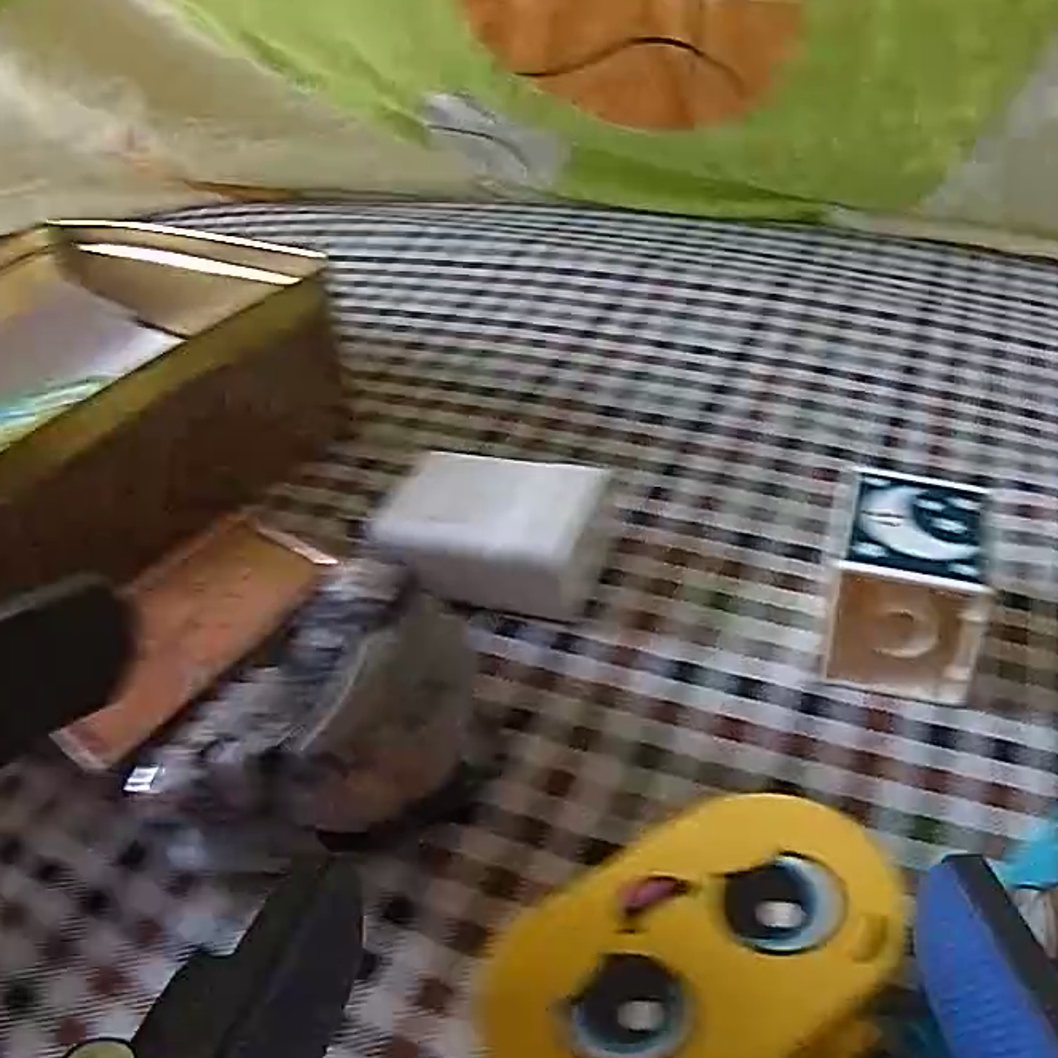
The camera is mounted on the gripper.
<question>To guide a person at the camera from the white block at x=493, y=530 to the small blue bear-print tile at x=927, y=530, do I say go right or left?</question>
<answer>right</answer>
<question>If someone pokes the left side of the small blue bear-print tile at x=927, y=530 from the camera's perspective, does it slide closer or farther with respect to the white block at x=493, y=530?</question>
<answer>farther</answer>
